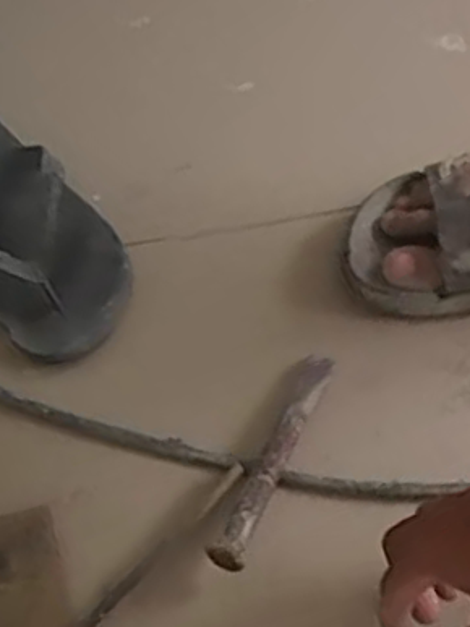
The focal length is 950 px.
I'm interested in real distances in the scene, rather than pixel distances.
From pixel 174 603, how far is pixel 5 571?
103mm

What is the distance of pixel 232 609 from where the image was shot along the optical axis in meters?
0.540

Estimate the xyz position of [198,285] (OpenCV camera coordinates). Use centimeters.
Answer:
(-2.5, -1.9, 66.2)

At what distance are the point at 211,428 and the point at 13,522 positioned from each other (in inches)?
5.32

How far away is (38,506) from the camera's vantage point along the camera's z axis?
0.570 m

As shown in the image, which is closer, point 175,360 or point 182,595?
point 182,595

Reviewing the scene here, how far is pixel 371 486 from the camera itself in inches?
22.48

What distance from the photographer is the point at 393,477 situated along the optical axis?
22.59 inches

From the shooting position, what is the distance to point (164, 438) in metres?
0.604

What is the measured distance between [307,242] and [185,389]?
0.142m

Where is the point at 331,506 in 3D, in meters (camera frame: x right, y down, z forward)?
(0.058, 0.116, 0.567)

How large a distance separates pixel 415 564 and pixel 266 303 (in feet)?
0.780

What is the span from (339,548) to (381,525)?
0.029m

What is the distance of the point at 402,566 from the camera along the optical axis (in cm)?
47.2

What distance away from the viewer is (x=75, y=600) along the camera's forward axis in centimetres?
54.3

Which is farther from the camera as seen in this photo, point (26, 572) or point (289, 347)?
point (289, 347)

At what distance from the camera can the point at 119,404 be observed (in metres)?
0.612

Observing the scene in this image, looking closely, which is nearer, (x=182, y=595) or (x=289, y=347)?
(x=182, y=595)

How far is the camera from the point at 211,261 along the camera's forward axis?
673 mm

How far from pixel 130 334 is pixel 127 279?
0.042 metres

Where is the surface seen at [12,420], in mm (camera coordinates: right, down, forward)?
(-145, 70, 616)
